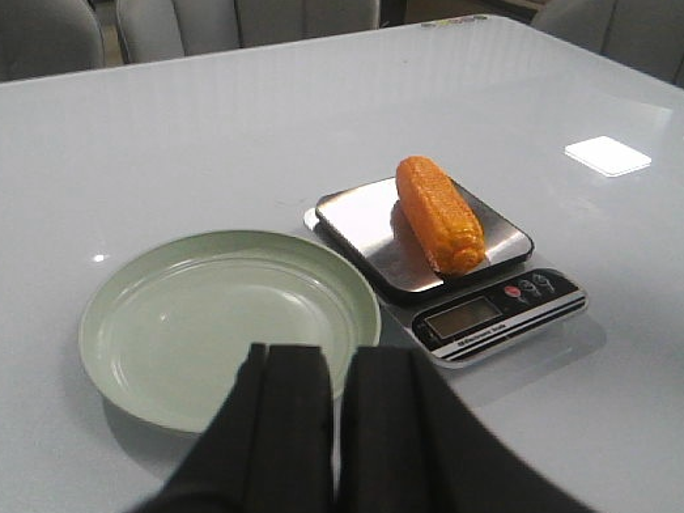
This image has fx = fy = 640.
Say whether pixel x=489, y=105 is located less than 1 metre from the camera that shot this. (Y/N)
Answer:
Y.
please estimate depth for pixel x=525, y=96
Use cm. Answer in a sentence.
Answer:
From the lens, pixel x=525, y=96 is about 84.1 centimetres away.
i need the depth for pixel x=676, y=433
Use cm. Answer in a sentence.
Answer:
Pixel x=676, y=433 appears at a camera distance of 41.3 centimetres.
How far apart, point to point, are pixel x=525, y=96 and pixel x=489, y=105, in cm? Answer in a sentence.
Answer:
The distance from pixel x=525, y=96 to pixel x=489, y=105 is 6.3 centimetres.
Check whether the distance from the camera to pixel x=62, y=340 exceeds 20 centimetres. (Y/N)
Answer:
Y.
